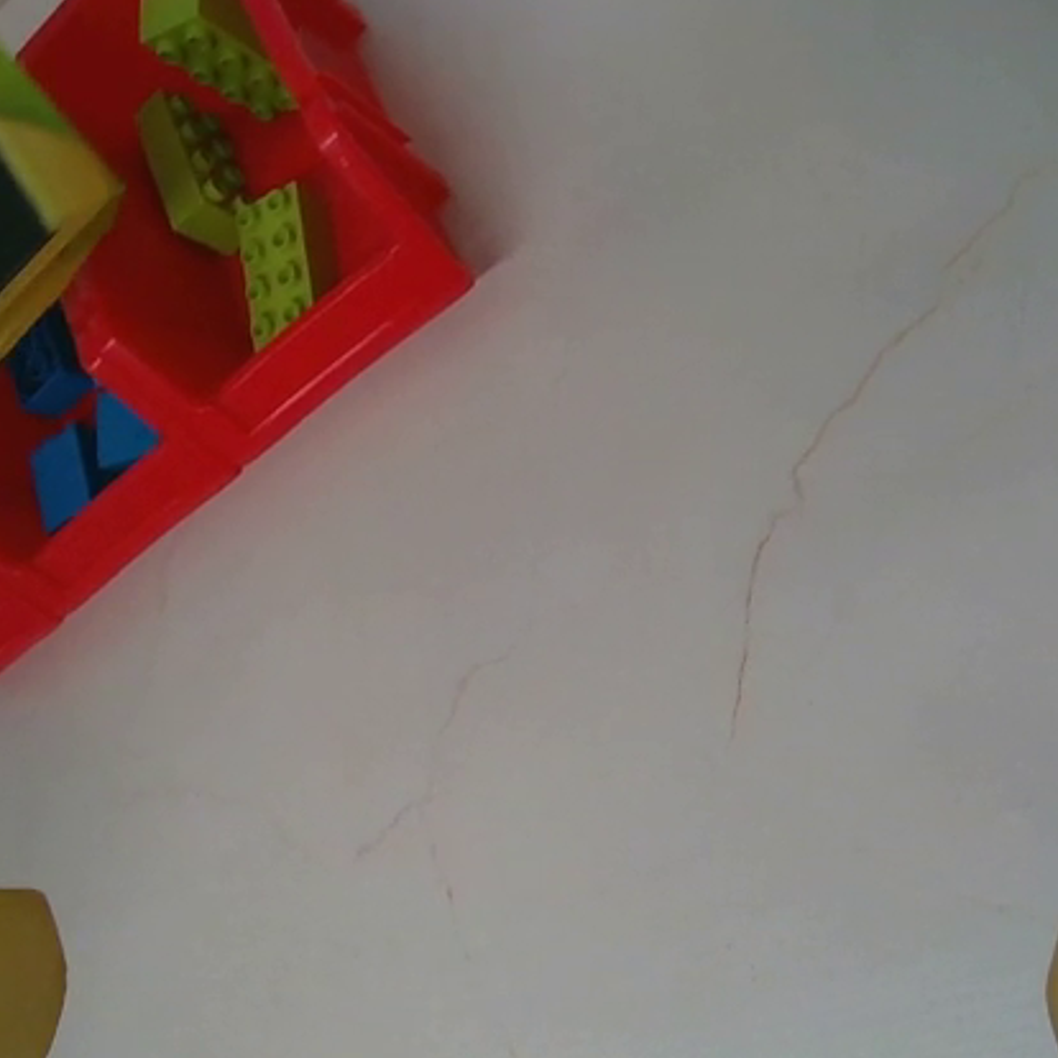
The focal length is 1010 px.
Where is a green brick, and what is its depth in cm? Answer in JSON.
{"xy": [185, 146], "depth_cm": 40.8}
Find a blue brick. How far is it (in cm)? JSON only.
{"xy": [62, 466], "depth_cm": 43.0}
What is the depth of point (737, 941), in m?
0.310
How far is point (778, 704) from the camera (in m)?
0.309
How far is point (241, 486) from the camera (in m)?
0.426
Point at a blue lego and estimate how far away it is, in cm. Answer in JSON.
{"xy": [49, 376], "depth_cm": 45.4}
